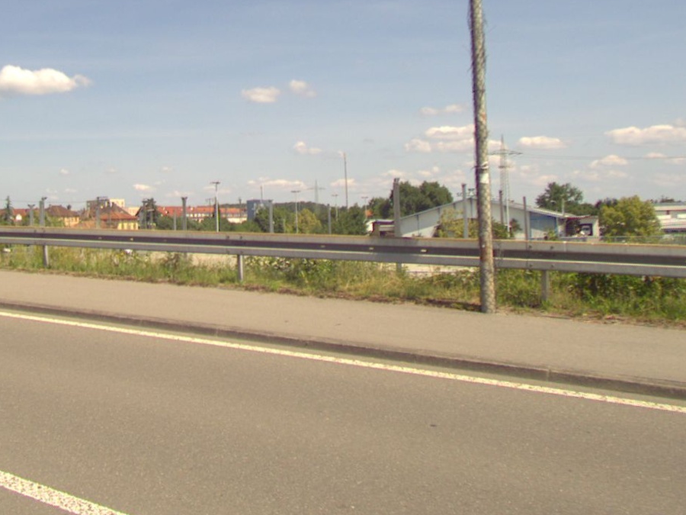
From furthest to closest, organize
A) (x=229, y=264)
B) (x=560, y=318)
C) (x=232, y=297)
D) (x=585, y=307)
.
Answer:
(x=229, y=264)
(x=232, y=297)
(x=585, y=307)
(x=560, y=318)

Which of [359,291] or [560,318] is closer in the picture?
[560,318]

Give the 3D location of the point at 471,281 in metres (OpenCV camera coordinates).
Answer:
(1.52, 0.27, 10.01)

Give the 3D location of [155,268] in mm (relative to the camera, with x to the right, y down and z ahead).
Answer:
(-2960, 206, 11890)

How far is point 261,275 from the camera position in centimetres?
1126

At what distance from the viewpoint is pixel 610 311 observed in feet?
28.4

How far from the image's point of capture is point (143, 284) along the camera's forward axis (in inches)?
434

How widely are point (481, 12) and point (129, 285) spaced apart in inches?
237

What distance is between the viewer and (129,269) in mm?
12228

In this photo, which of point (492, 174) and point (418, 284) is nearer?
point (492, 174)

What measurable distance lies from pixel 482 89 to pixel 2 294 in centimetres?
665

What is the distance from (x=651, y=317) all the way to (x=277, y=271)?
530cm

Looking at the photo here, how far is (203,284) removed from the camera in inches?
423

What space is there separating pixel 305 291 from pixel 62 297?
323 centimetres

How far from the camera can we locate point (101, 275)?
1206 cm

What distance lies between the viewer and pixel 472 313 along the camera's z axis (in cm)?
884

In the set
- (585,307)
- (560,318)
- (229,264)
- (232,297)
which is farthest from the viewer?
(229,264)

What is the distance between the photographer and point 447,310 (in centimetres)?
898

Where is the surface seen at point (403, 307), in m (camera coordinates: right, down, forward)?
(0.65, 0.54, 9.15)

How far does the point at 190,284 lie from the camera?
35.2 ft

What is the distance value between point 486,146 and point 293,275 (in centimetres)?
370

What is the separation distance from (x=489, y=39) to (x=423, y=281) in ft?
9.80
